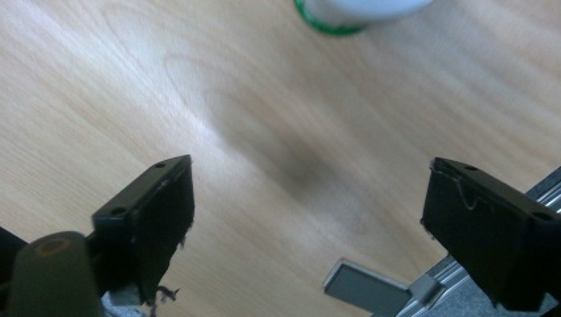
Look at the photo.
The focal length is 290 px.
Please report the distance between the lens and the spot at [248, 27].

4.7 inches

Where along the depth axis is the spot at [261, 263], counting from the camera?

6.0 inches

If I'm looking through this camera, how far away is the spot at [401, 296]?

6.2 inches

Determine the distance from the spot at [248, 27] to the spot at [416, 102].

3.2 inches

